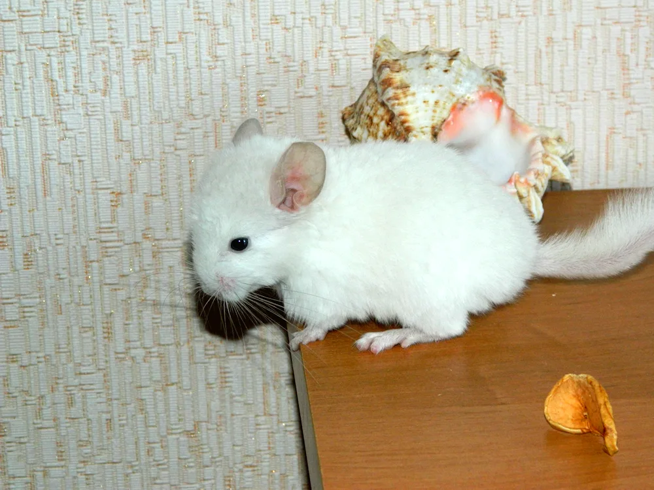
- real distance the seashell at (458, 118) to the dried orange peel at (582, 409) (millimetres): 164
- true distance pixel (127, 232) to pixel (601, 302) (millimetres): 240
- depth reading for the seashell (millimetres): 489
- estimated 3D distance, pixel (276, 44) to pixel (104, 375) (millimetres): 198
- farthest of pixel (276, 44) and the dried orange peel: pixel (276, 44)
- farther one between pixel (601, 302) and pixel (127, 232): pixel (127, 232)
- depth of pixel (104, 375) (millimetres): 586
